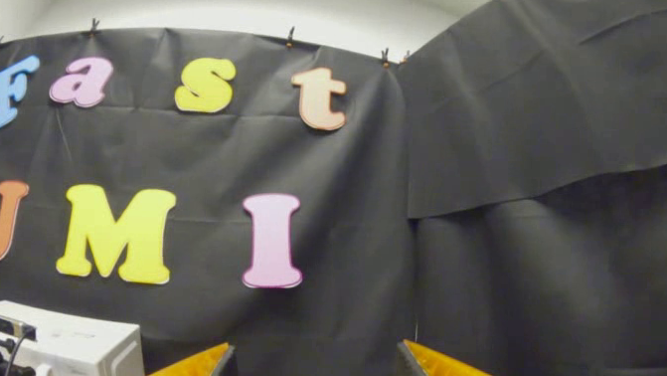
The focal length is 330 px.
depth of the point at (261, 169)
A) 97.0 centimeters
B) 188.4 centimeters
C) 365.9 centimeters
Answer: A) 97.0 centimeters
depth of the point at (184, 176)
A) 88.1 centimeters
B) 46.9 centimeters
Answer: A) 88.1 centimeters
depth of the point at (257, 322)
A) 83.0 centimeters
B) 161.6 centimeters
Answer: A) 83.0 centimeters
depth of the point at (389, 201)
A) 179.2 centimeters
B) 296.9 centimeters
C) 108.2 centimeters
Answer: C) 108.2 centimeters
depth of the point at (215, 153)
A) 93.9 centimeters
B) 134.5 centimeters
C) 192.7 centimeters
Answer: A) 93.9 centimeters
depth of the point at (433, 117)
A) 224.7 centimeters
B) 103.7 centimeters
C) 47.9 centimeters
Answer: B) 103.7 centimeters
